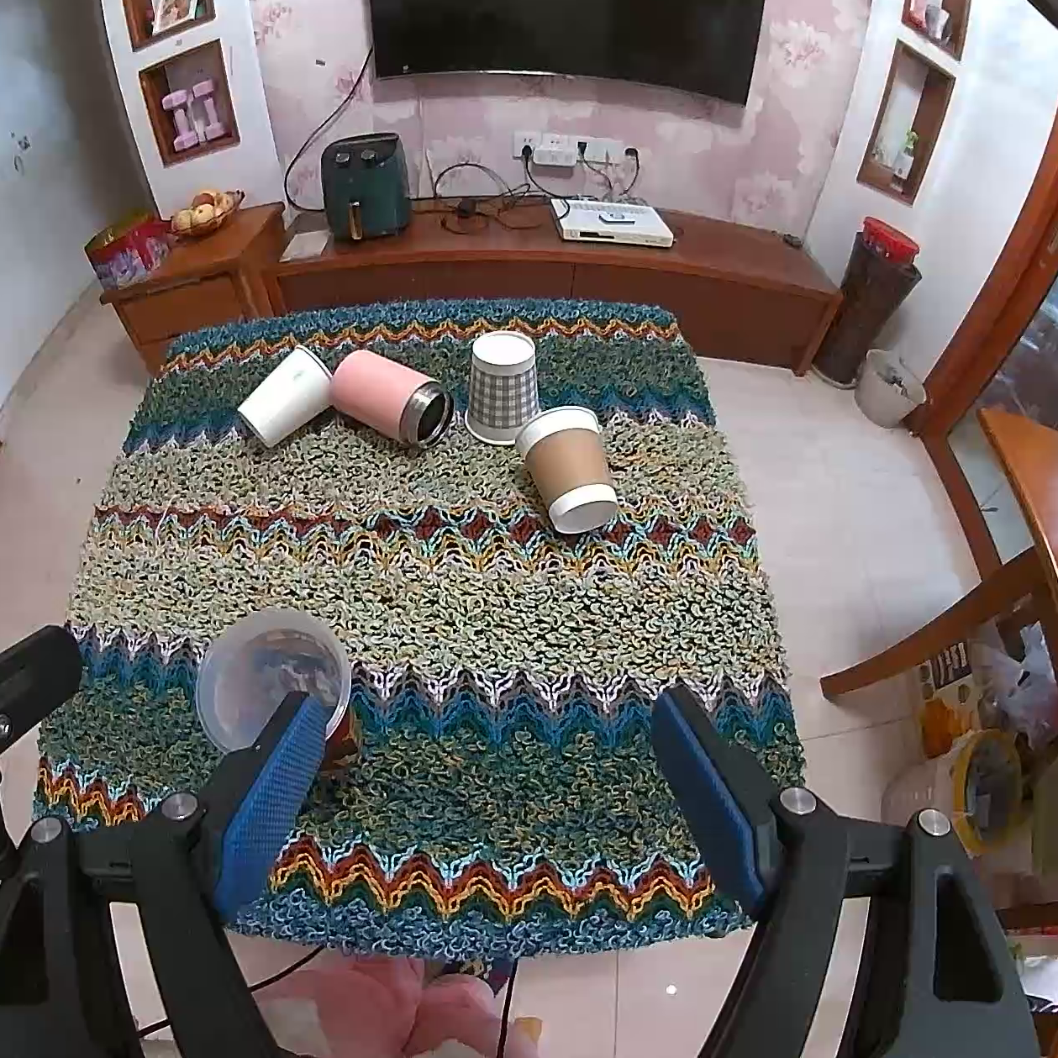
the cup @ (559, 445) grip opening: 5.7 cm
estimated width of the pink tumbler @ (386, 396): 5.9 cm
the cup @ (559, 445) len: 9.8 cm
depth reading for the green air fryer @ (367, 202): 109.3 cm
